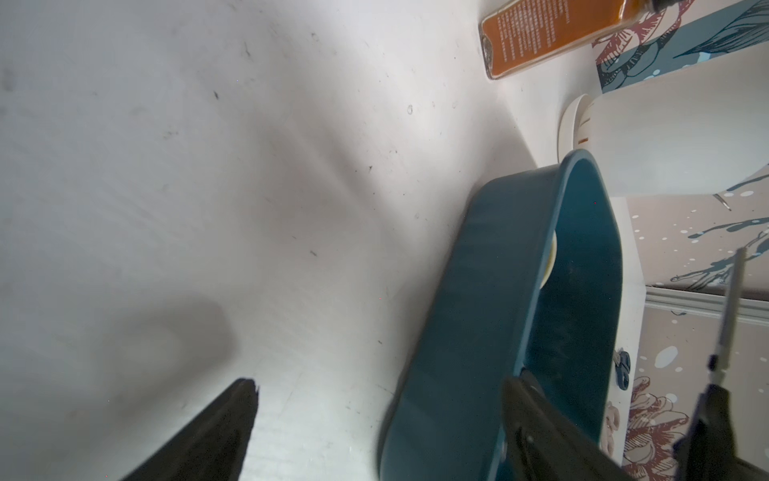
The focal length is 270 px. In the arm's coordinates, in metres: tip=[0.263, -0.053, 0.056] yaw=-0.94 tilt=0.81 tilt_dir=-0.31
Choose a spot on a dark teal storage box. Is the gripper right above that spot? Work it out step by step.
Dark teal storage box: pixel (500, 326)
Where the gripper would land: (319, 345)
Gap right in the image ≈ 0.064 m
Gap up in the image ≈ 0.009 m
Image right, in the arm's axes = (cos(yaw), sin(yaw)) = (cos(-0.94), sin(-0.94)) = (0.590, -0.808)
Image up, in the arm's axes = (-sin(yaw), cos(yaw)) = (0.808, 0.590)
Move = gap right × image right + gap up × image up = 0.064 × (0.590, -0.808) + 0.009 × (0.808, 0.590) = (0.045, -0.046) m
New position = tip + move = (0.263, -0.053) + (0.045, -0.046) = (0.308, -0.099) m
Length of the move = √(0.045² + (-0.046)²) = 0.064 m
Lined up (within 0.02 m)? 0.064 ≥ 0.02, so no
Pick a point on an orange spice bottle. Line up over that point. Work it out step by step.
Orange spice bottle: pixel (530, 31)
Where the gripper would land: (319, 345)
Gap right in the image ≈ 0.139 m
Gap up in the image ≈ 0.178 m
Image right, in the arm's axes = (cos(yaw), sin(yaw)) = (cos(-0.94), sin(-0.94)) = (0.590, -0.808)
Image up, in the arm's axes = (-sin(yaw), cos(yaw)) = (0.808, 0.590)
Move = gap right × image right + gap up × image up = 0.139 × (0.590, -0.808) + 0.178 × (0.808, 0.590) = (0.226, -0.007) m
New position = tip + move = (0.263, -0.053) + (0.226, -0.007) = (0.489, -0.060) m
Length of the move = √(0.226² + (-0.007)²) = 0.226 m
Lined up before moving (within 0.02 m)? 0.226 ≥ 0.02, so no
